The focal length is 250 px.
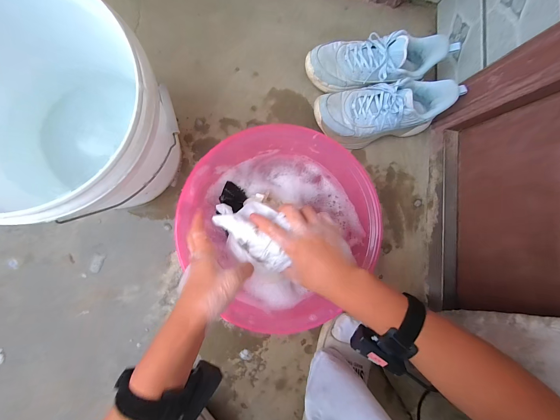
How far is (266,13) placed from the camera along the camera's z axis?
536 mm

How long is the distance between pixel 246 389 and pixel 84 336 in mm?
327

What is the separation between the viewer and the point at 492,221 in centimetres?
48.2

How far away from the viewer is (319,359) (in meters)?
0.45

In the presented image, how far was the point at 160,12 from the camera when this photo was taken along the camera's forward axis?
49.0 cm

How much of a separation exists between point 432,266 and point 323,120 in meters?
0.41

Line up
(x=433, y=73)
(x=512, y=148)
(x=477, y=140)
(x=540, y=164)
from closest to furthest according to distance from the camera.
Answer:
(x=540, y=164)
(x=512, y=148)
(x=477, y=140)
(x=433, y=73)

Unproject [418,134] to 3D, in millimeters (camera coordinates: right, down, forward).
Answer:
(326, -179, 579)

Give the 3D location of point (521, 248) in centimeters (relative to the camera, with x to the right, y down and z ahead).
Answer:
(42.6, 6.8, 43.2)

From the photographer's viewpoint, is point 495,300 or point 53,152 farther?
point 495,300

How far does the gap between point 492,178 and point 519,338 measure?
0.949 ft

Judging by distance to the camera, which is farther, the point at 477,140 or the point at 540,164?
the point at 477,140

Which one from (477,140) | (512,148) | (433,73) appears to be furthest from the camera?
(433,73)

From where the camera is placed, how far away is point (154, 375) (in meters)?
0.24

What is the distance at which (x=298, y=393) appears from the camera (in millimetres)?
517

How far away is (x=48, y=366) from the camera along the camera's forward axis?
0.45 m

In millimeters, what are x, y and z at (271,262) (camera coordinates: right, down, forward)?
(-12, 77, 359)

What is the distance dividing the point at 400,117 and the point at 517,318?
0.38 metres

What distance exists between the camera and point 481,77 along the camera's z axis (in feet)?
1.51

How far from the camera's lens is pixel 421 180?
0.59m

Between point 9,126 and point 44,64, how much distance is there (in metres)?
0.11

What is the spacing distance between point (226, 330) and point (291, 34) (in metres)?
0.65
